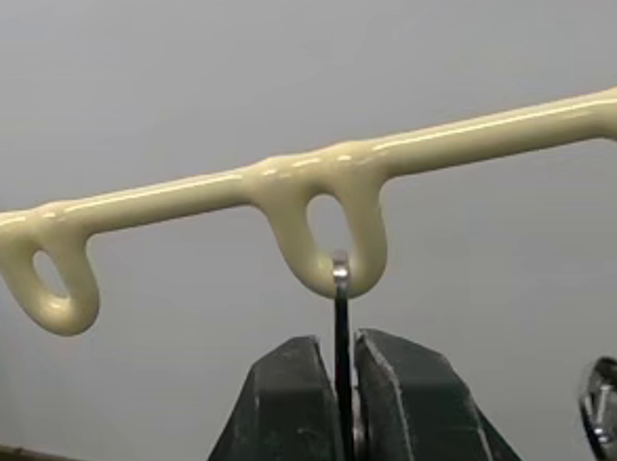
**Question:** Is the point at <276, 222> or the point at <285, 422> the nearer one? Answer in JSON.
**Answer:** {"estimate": "point at <285, 422>"}

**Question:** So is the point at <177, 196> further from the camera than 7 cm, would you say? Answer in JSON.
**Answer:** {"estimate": true}

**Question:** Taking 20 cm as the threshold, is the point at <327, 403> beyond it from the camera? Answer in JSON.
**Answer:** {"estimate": false}

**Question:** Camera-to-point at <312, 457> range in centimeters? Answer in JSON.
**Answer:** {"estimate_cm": 7.2}

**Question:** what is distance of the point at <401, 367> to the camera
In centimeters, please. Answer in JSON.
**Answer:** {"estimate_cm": 8.8}

